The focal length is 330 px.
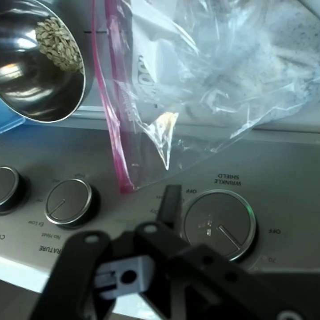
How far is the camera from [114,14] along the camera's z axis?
307mm

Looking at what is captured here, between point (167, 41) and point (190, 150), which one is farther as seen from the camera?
point (190, 150)

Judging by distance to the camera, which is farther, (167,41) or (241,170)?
(241,170)

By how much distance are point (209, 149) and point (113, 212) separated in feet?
0.377

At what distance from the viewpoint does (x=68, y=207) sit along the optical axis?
33.2cm

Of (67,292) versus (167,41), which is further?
(167,41)

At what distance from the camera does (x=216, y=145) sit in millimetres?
310

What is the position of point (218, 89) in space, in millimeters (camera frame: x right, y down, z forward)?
(58, -69, 314)

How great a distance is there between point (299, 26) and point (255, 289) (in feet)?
0.875

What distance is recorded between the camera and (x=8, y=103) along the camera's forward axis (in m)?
0.354

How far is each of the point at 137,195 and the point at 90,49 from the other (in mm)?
159

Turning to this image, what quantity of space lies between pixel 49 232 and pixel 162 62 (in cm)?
20.2

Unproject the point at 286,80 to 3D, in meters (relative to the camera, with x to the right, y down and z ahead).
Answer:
(0.114, -0.073, 0.284)

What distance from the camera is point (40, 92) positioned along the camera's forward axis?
1.201ft

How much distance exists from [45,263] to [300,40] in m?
0.314

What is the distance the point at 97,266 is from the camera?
99mm

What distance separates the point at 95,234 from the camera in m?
0.113

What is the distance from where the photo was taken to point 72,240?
0.366 feet

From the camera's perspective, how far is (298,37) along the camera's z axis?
273 mm

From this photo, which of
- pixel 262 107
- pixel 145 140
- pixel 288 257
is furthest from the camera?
pixel 145 140

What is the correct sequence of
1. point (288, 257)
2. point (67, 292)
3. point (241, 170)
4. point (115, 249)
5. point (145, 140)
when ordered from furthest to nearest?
1. point (145, 140)
2. point (241, 170)
3. point (288, 257)
4. point (115, 249)
5. point (67, 292)

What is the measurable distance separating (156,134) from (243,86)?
9.8 cm

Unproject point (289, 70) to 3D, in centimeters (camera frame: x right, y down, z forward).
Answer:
(11.6, -8.1, 28.0)
